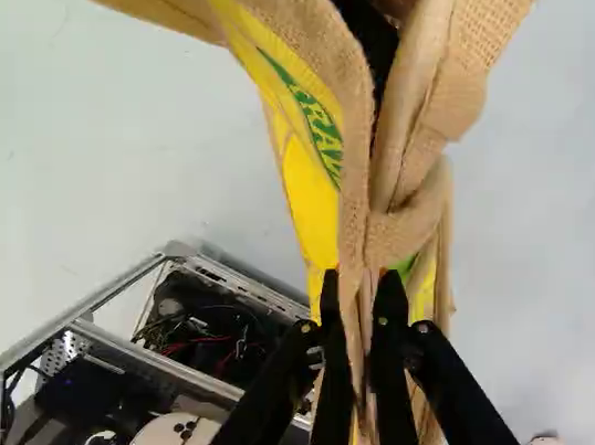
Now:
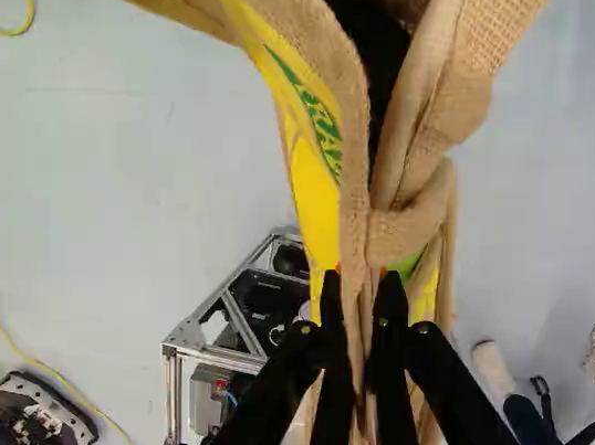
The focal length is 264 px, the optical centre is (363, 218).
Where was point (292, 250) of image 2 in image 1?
[189, 283]
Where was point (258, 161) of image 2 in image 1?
[176, 140]
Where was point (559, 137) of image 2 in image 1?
[571, 228]
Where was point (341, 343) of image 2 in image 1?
on the gripper
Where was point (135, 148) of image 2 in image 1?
out of view
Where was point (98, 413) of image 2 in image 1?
out of view
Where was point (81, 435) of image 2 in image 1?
out of view
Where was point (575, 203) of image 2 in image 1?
[562, 306]
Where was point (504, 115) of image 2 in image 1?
[521, 184]
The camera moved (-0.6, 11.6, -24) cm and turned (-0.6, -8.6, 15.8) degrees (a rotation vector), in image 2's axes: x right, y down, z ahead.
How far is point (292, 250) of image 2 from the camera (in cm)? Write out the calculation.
Match in image 1: (189, 283)
Lens distortion: small
Corrected for the turn = (189, 283) rotated by (0.6, 8.6, -15.8) degrees = (262, 312)
Parallax in y = 312 − 250 = 62 px
Pixels from centre = 312 − 218 = 94 px
Depth = (focal length × move down − pixels from centre × move ahead) / parallax = (264 × 11.6 − 94 × (-24)) / 62 = (3062.4 − (-2256)) / 62 = 5318.4 / 62 = 85.8 cm
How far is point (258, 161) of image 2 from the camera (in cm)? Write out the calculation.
Match in image 1: (176, 140)
Lens distortion: small
Corrected for the turn = (176, 140) rotated by (0.6, 8.6, -15.8) degrees = (217, 188)
Parallax in x = 217 − 258 = -41 px
Pixels from centre = 217 − 363 = -146 px
Depth = (focal length × move right − pixels from centre × move ahead) / parallax = (264 × (-0.6) − (-146) × (-24)) / (-41) = (-158.4 − 3504) / (-41) = -3662.4 / (-41) = 89.3 cm
